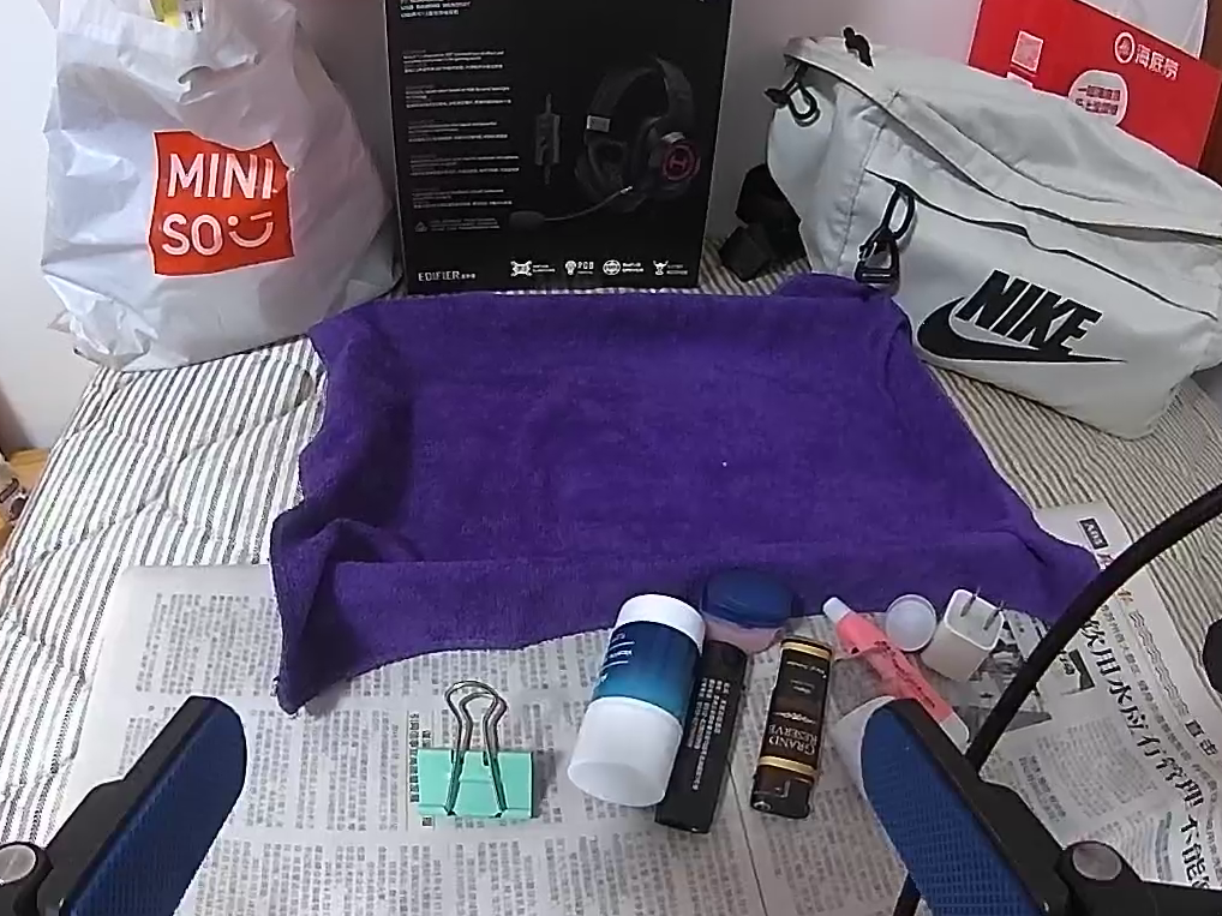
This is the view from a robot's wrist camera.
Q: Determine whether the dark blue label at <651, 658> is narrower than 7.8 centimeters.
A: yes
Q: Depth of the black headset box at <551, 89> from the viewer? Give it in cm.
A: about 40.0 centimeters
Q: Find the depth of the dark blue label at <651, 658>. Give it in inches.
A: about 10.2 inches
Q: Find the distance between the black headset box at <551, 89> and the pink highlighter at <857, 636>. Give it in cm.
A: about 35.1 centimeters
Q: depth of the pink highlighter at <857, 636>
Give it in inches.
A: about 11.5 inches
